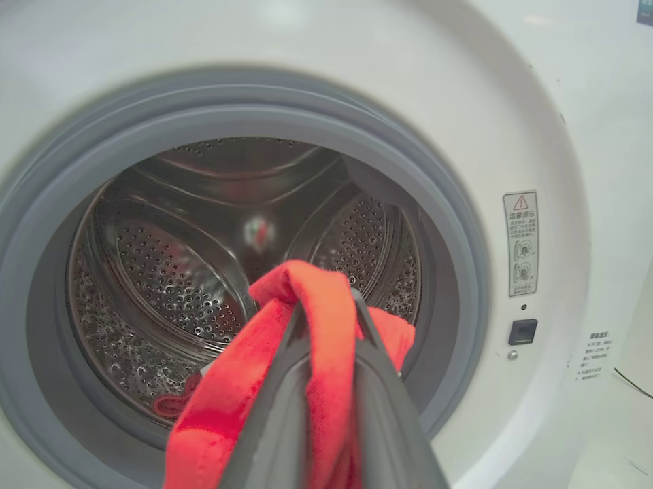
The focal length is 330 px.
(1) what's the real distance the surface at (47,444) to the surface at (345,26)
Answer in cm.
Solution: Roughly 29.6 cm in a straight line.
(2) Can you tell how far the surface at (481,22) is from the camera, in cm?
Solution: 16.2 cm or so.
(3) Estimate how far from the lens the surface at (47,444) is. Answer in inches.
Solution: I'd say 7.8 in.
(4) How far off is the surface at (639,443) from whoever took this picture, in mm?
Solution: 706 mm.
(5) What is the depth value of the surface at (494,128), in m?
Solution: 0.194 m or so.
